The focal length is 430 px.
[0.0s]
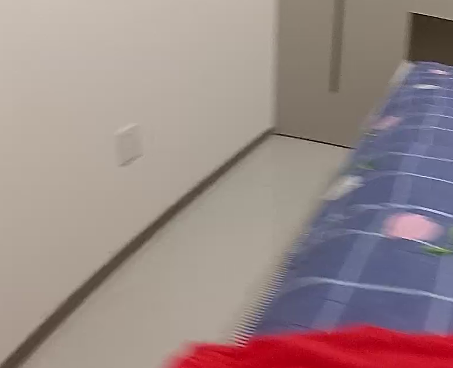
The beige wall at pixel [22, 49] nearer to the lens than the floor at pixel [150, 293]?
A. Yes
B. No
A
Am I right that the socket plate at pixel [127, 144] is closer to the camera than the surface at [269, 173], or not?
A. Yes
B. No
A
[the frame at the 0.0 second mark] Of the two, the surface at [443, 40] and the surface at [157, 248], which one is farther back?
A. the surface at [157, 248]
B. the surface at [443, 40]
B
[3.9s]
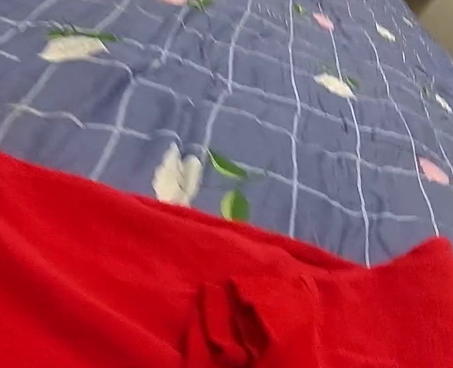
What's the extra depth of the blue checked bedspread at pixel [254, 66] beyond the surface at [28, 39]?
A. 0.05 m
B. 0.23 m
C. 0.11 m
C
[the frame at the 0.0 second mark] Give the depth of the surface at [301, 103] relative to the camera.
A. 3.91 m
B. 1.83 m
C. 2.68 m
B
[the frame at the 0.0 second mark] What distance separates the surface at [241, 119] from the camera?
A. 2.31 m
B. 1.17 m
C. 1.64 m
C
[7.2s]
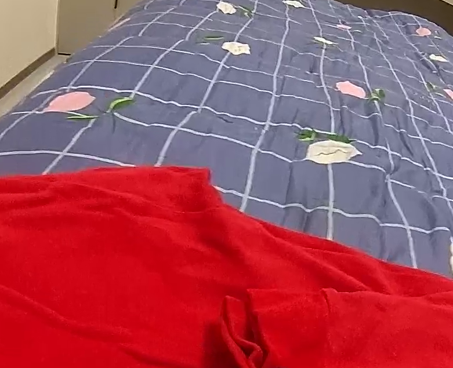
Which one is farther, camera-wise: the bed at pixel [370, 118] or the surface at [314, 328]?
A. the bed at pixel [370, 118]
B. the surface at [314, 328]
A
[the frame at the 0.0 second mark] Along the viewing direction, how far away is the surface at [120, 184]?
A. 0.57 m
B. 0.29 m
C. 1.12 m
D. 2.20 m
C
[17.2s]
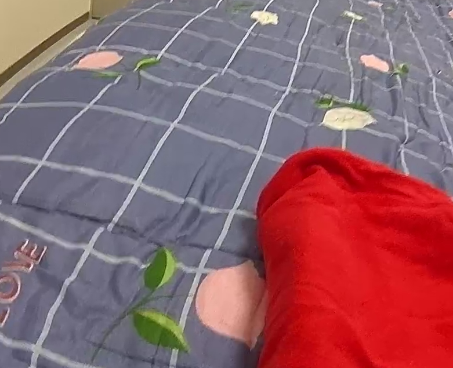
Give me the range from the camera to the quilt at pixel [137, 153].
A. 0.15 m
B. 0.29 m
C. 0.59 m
B
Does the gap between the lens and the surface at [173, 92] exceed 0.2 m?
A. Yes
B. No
A
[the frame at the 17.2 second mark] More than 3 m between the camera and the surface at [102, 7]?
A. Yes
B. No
B
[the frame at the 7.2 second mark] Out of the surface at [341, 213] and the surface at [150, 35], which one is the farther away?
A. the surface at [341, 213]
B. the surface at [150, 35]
B
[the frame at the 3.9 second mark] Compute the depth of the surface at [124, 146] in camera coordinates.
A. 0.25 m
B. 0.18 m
A
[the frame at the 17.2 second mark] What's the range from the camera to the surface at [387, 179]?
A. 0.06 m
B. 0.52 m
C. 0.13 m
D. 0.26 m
D
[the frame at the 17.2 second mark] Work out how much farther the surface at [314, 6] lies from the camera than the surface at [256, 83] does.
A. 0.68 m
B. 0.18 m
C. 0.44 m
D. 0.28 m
D
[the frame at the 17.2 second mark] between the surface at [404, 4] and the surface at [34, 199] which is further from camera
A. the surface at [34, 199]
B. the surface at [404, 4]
B
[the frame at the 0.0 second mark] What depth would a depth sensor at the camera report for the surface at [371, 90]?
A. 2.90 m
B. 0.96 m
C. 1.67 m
C
